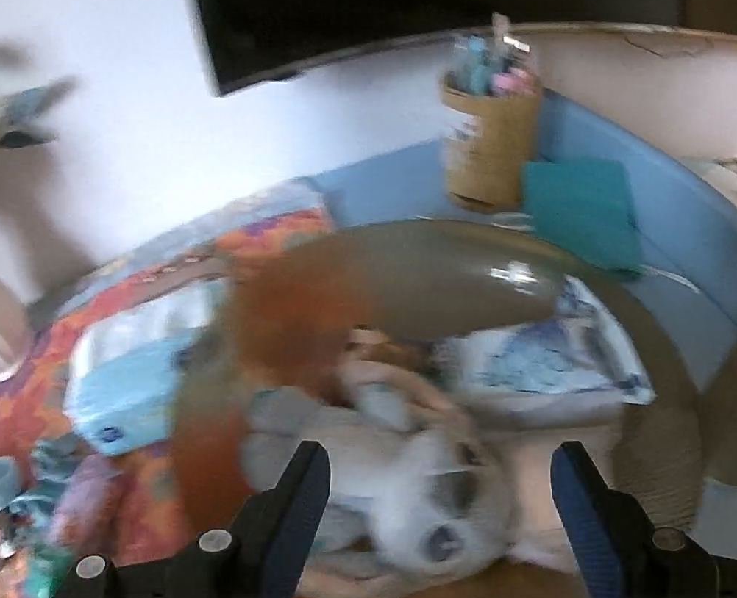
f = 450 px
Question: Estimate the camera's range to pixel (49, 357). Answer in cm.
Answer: The depth is 38.3 cm.

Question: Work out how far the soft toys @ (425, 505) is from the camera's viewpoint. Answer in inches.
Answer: The soft toys @ (425, 505) sits about 6.9 in away.

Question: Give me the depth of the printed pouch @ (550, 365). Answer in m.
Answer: That's 0.231 m.

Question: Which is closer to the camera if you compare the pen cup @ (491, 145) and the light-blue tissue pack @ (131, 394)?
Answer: The light-blue tissue pack is nearer the lens.

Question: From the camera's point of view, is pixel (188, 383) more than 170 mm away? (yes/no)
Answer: Yes

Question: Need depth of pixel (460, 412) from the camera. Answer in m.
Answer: Roughly 0.226 m from the viewpoint.

